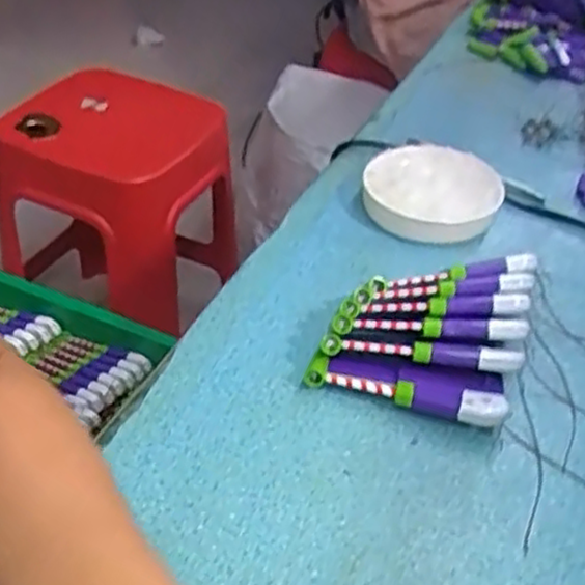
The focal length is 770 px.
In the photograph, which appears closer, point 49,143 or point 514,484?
point 514,484

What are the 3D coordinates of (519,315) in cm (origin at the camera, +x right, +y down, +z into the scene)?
(14.2, 1.7, 48.9)

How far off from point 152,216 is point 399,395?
861 mm

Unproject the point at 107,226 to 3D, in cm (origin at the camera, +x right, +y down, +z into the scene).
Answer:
(-28.8, -9.8, 121.0)

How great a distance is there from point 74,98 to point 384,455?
1118mm

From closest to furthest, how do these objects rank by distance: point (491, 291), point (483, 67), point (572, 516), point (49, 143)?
1. point (572, 516)
2. point (491, 291)
3. point (483, 67)
4. point (49, 143)

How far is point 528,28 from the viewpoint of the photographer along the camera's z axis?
93.5cm

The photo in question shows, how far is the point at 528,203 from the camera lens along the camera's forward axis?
681 millimetres

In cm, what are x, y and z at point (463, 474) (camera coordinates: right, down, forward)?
(9.8, 10.5, 43.2)

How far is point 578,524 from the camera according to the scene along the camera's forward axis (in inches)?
16.12

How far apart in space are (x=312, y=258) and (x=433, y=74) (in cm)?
40.4

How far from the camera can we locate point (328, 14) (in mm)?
2296

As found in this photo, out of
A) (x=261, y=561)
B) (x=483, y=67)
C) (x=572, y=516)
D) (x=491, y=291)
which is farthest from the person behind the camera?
(x=483, y=67)

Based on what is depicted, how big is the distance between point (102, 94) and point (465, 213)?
0.986m

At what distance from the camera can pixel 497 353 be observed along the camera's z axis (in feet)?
1.519

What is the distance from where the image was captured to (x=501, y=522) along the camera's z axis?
0.407 meters

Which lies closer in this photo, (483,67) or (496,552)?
(496,552)

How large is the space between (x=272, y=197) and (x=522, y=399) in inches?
46.94

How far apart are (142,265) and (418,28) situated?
0.740 metres

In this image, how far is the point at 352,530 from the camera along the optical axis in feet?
1.293

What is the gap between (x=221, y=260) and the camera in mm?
1658

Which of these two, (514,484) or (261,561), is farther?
(514,484)

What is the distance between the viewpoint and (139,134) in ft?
4.443
